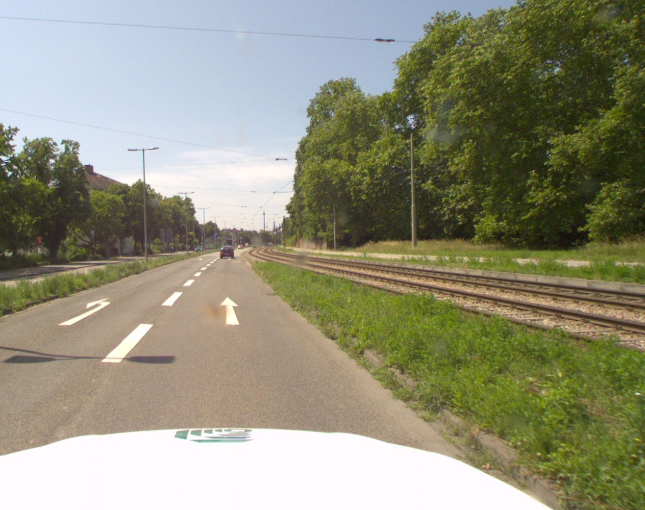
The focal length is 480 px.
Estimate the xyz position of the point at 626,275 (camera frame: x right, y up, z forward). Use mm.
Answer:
(7540, -505, 14646)

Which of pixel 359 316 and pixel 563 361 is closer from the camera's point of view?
pixel 563 361

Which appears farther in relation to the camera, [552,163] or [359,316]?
[552,163]

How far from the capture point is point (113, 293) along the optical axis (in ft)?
48.4

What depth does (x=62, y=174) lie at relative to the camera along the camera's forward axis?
46.1 m

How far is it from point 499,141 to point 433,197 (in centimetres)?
1719

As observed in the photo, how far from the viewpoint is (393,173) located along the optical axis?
54168 millimetres

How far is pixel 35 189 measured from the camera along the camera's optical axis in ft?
121

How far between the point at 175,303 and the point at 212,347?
5.72 metres

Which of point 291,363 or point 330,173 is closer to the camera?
point 291,363

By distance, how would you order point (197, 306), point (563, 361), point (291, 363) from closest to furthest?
point (563, 361), point (291, 363), point (197, 306)

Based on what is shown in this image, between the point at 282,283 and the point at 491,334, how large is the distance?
10.6 meters

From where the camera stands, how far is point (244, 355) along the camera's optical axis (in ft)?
21.8

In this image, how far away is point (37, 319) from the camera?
30.1ft

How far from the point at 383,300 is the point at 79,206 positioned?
45.7m

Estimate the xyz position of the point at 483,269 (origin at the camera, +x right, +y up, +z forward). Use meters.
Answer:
(5.83, -0.56, 20.34)

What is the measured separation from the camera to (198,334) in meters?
8.00

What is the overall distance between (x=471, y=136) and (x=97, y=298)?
1160 inches

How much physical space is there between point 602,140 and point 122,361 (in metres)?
30.9

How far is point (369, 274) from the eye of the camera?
22.4 m

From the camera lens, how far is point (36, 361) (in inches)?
228

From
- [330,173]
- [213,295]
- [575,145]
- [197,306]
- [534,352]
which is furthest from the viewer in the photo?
[330,173]

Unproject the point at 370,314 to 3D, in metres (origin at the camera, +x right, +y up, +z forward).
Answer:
(0.68, -0.96, 8.25)
